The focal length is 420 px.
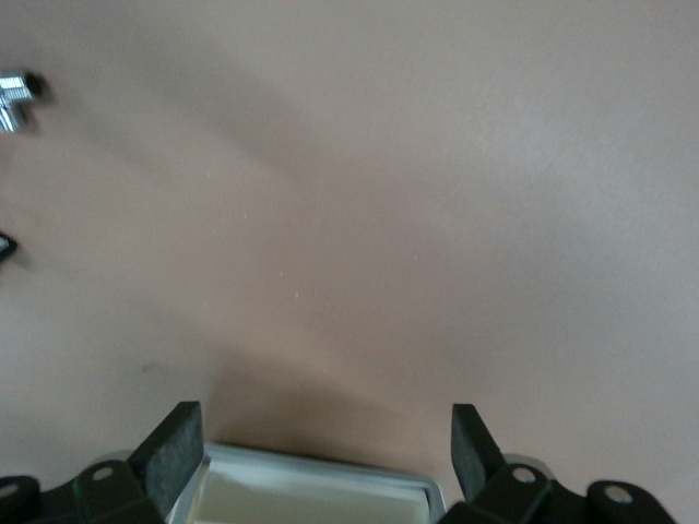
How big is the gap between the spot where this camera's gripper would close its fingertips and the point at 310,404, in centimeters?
29.5

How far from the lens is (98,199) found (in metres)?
0.340

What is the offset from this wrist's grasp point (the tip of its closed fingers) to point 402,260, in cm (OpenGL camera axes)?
(5.3, 6.8, -20.1)

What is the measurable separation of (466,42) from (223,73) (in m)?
0.170

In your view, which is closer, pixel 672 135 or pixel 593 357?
pixel 672 135

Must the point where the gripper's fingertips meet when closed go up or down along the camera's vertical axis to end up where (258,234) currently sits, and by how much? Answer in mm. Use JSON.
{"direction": "up", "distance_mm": 89}

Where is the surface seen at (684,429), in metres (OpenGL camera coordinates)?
(0.363, -0.179, -0.461)

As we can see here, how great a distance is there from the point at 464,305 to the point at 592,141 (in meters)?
0.167

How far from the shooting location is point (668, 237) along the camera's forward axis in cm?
35.3

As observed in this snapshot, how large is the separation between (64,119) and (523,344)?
431mm

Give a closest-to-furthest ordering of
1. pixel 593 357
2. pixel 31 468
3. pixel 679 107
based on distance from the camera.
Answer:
pixel 679 107 → pixel 593 357 → pixel 31 468

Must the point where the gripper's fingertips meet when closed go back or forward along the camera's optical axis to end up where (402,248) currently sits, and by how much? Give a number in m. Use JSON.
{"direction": "forward", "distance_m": 0.195}

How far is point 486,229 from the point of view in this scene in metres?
0.351

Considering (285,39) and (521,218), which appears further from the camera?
(521,218)

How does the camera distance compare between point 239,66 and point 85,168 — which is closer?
point 239,66

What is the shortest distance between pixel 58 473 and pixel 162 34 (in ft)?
1.666

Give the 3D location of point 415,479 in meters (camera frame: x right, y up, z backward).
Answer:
(0.073, -0.250, -0.494)

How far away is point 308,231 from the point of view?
0.353 m

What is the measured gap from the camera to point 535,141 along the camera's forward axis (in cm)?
31.7

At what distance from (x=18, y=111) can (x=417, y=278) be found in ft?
1.080

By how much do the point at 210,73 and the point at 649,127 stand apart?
0.322 m

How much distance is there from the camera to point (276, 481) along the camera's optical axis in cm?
46.3

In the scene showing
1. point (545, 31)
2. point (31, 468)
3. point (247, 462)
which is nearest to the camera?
point (545, 31)

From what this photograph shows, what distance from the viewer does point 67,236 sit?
355 mm

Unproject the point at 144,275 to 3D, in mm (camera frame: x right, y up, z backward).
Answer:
(-184, -8, -373)

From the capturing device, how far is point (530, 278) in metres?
0.373

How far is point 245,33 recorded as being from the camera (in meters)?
0.284
